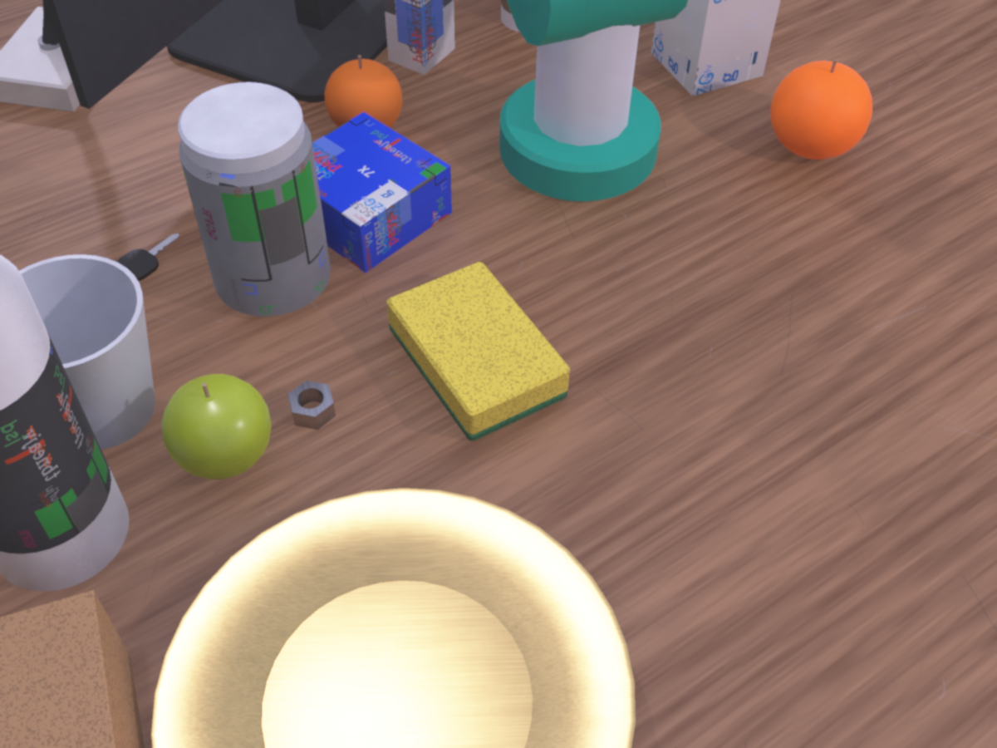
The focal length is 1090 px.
> i need the depth for the surface at (701, 599)
Its depth is about 0.599 m.
> How far does the sponge located at (478, 350) lie from the point of view of this shot?
About 0.676 m.
> Are the camera and the nut located at (311, 396) separated by more than 1 m? Answer yes or no.
no
> depth of the surface at (324, 736)
Roughly 0.544 m.
